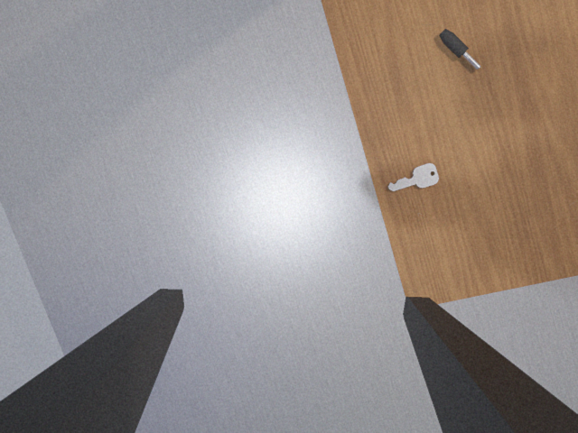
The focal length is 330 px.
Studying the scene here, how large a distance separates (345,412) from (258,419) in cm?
9.7

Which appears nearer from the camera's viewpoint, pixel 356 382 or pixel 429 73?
pixel 429 73

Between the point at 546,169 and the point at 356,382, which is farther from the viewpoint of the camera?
the point at 356,382

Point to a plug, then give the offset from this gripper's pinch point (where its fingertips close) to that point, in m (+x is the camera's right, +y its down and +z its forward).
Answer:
[457, 47], offset (0.137, -0.165, 0.169)

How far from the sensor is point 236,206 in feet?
1.11

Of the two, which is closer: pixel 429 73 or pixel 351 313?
pixel 429 73

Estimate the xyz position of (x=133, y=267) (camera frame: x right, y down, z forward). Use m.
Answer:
(-0.174, 0.057, 0.371)

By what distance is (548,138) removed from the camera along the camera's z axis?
277mm

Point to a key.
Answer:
[418, 178]

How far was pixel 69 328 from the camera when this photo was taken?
0.40 metres

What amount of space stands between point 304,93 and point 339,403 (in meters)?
0.32

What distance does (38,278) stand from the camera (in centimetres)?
39.7

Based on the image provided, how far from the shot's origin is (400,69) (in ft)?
0.95

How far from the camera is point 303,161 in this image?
0.32m

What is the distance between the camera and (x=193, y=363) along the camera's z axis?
37.4 cm

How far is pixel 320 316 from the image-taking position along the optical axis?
0.34m

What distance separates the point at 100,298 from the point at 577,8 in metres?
0.53

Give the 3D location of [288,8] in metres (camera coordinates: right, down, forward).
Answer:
(0.000, -0.189, 0.300)

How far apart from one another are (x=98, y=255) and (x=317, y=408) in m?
0.29
